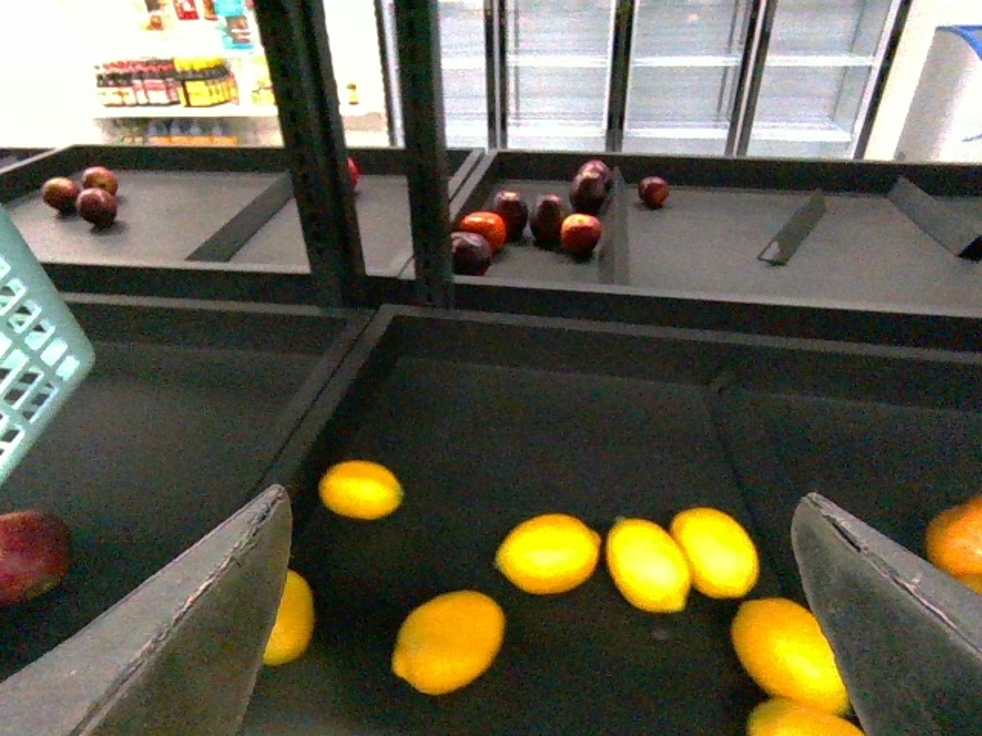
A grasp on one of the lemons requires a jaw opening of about 8.1 centimeters.
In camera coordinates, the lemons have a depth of 51.5 centimeters.
